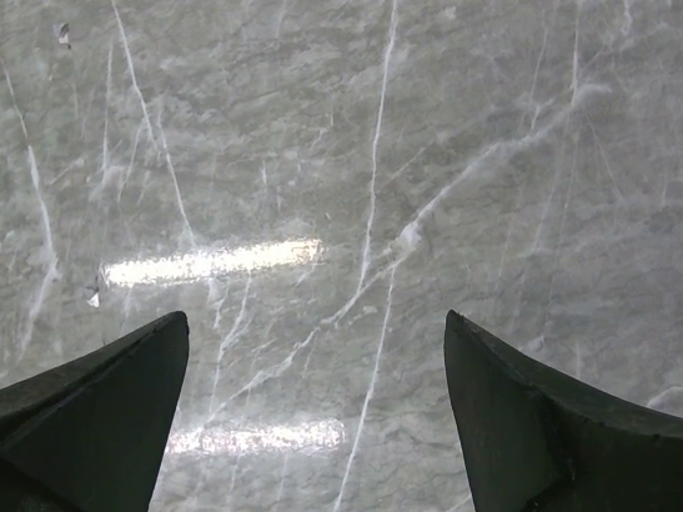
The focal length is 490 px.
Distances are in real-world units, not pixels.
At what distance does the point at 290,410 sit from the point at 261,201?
14.4 cm

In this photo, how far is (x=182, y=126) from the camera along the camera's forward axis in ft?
1.135

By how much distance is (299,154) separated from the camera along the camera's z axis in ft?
1.094

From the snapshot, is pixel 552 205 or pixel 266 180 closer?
pixel 552 205

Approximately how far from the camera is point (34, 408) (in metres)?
0.076

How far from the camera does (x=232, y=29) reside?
340 millimetres

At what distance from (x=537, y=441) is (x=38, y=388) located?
0.088 m

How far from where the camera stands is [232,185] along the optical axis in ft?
1.117

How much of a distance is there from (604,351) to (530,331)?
0.046 meters

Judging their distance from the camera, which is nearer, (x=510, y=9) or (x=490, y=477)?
(x=490, y=477)

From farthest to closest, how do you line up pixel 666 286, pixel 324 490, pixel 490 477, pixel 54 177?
1. pixel 54 177
2. pixel 324 490
3. pixel 666 286
4. pixel 490 477

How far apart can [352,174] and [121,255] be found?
17.8cm

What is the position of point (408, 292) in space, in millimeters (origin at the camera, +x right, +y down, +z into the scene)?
(44, 24, 323)

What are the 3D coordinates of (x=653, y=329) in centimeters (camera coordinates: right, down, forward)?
(19.0, 4.5, 30.0)

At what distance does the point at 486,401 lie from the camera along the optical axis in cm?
10.7

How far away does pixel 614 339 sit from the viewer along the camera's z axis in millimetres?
304

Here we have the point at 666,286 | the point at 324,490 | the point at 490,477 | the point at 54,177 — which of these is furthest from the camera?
the point at 54,177

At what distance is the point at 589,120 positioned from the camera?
0.306m

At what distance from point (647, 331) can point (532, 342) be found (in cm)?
6.8

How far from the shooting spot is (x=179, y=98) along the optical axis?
1.136 feet

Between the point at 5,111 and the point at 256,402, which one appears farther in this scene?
the point at 5,111

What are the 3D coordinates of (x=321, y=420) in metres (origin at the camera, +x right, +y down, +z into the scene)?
(-0.014, 0.111, 0.331)

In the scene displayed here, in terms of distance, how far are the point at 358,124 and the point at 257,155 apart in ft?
0.237
